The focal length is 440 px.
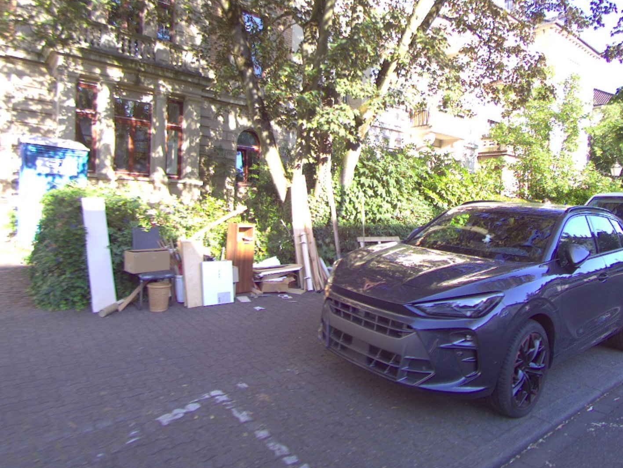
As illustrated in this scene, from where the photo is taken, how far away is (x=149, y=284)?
5608mm

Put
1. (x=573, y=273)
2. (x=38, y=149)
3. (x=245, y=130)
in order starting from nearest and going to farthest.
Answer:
(x=573, y=273)
(x=38, y=149)
(x=245, y=130)

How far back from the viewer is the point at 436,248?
12.9ft

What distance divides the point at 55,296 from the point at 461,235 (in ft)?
16.8

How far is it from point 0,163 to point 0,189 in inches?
25.1

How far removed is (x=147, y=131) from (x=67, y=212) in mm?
7294

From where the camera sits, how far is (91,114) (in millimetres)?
11544

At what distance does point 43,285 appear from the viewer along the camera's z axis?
5791mm

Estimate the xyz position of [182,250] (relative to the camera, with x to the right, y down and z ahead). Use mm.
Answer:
(-1730, 210, 5961)

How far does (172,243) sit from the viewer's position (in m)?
6.30

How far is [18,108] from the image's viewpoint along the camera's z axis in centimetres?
1125

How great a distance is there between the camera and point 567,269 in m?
3.63

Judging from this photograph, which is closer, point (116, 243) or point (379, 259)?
point (379, 259)

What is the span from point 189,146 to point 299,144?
657 cm

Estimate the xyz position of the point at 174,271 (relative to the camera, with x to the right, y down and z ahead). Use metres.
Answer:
(-1.88, 0.49, 6.10)

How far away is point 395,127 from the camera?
18.0 meters

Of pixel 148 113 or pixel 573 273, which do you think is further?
pixel 148 113

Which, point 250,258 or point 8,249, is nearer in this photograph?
point 250,258

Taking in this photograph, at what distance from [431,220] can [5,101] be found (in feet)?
37.7

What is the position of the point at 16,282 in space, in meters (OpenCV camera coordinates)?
(-4.45, 0.70, 6.76)

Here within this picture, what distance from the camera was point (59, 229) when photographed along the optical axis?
561 cm

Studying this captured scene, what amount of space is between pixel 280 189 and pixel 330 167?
3.28 ft

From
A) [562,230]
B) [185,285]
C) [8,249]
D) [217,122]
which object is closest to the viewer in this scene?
[562,230]
